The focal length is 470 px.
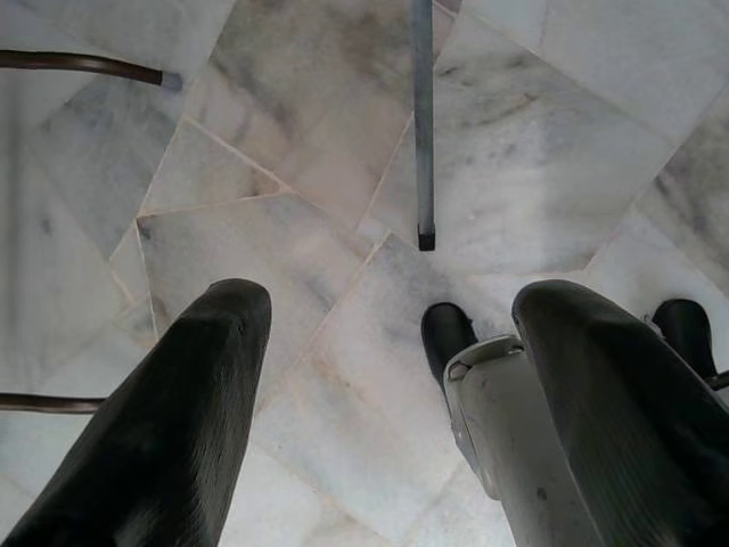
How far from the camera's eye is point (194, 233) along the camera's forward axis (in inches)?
26.31

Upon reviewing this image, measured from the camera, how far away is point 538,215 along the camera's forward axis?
2.055 ft

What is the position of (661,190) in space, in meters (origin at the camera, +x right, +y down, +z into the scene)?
(0.391, -0.110, 0.613)

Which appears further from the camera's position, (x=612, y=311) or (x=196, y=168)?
(x=196, y=168)

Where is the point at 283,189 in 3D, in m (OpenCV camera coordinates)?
(-0.122, -0.119, 0.656)

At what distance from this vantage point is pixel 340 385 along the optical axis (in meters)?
0.647

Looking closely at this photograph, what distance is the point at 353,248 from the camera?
2.119 ft

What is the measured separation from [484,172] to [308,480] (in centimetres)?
49.6

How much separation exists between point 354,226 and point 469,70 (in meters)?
0.268

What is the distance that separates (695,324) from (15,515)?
3.299ft

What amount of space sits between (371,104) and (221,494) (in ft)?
2.087

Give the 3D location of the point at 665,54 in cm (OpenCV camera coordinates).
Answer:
(39.8, -29.4, 61.5)

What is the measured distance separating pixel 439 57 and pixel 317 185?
245 millimetres

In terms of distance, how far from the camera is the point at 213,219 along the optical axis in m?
0.666

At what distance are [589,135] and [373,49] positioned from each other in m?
0.320

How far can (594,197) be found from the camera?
62.1 centimetres

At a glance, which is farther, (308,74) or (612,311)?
(308,74)

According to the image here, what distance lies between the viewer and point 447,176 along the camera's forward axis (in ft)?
2.087

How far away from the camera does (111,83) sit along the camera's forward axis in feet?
2.236

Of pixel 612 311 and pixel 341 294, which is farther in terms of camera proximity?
pixel 341 294

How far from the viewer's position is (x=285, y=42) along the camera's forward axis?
2.155ft
